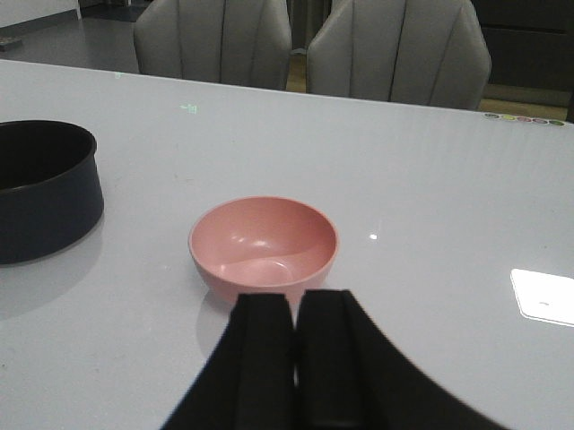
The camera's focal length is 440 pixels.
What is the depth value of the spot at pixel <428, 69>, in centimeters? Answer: 121.9 centimeters
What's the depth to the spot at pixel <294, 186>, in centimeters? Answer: 59.3 centimeters
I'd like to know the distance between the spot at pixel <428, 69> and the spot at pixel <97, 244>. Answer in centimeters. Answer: 103.9 centimeters
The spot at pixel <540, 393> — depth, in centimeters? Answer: 34.1 centimeters
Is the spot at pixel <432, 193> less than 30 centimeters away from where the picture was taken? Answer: no
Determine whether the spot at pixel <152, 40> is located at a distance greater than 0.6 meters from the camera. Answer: yes
